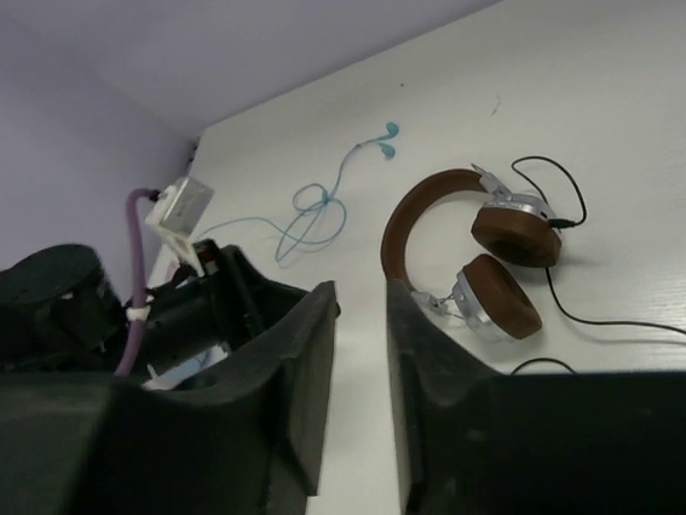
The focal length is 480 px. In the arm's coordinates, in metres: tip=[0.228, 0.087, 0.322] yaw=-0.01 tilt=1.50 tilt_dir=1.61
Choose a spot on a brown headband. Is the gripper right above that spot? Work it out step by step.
Brown headband: pixel (445, 182)
Going straight down, the gripper lands at: (601, 444)
Offset right in the picture: about -0.087 m
Offset up in the picture: about 0.274 m
Picture right, in the arm's axes = (cos(yaw), sin(yaw)) = (cos(-0.01), sin(-0.01)) = (1.000, -0.010)
Picture up, in the arm's axes = (-sin(yaw), cos(yaw)) = (0.010, 1.000)
Move = offset right * picture right + offset up * picture up = -0.087 * (1.000, -0.010) + 0.274 * (0.010, 1.000) = (-0.084, 0.275) m
Goal = tip + move = (0.228, 0.087) + (-0.084, 0.275) = (0.144, 0.362) m
Length of the move = sqrt((-0.084)^2 + 0.275^2) = 0.288 m
Lined up (within 0.02 m)? 0.288 >= 0.02, so no
